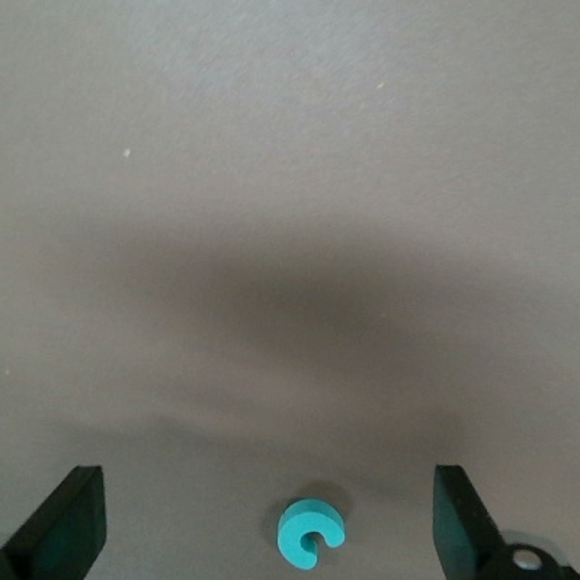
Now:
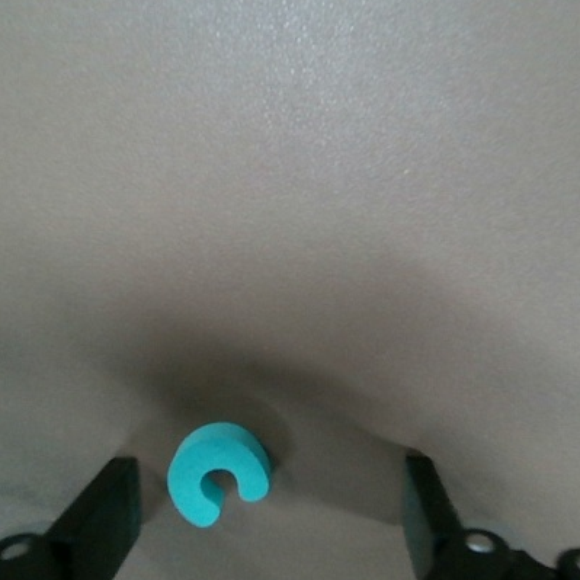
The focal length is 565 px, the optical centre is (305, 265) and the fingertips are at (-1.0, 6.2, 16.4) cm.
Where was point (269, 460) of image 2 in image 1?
[340, 516]
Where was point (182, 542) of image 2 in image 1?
out of view
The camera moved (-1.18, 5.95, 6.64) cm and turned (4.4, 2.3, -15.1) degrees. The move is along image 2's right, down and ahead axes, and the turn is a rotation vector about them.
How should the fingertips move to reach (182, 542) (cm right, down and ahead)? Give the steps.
Same point in image 1: out of view, so can't triangulate
Depth by eye ≈ 14.8 cm
Right of the camera = (x - centre x) × depth / focal length = (182 - 305) × 14.8 / 565 = -3.2 cm
Down from the camera = (y - centre y) × depth / focal length = (542 - 265) × 14.8 / 565 = 7.3 cm
Offset = (right, down, depth) - fingertips = (-3.2, 7.3, 14.8) - (-1.0, 6.2, 16.4) = (-2.2, 1.1, -1.6) cm
Is that point where the fingertips would close? maybe
